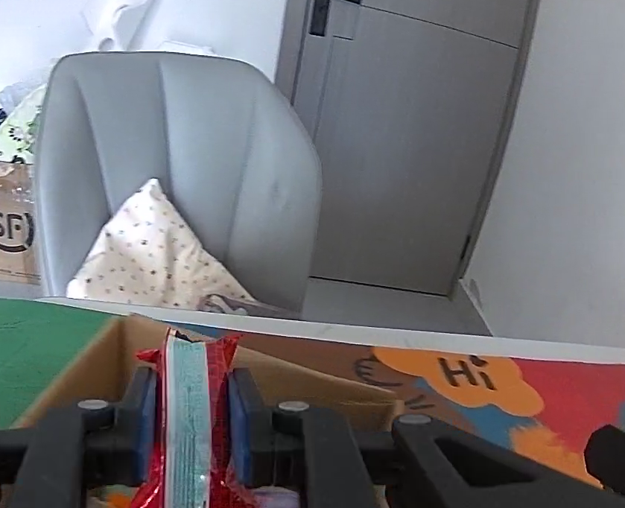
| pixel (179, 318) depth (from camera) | 1.5 feet |
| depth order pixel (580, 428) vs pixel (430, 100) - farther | pixel (430, 100) |
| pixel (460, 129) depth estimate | 6.2 feet |
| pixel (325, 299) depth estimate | 6.5 feet |
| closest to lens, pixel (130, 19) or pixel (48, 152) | pixel (48, 152) |
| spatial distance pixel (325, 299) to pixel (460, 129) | 2.5 feet |
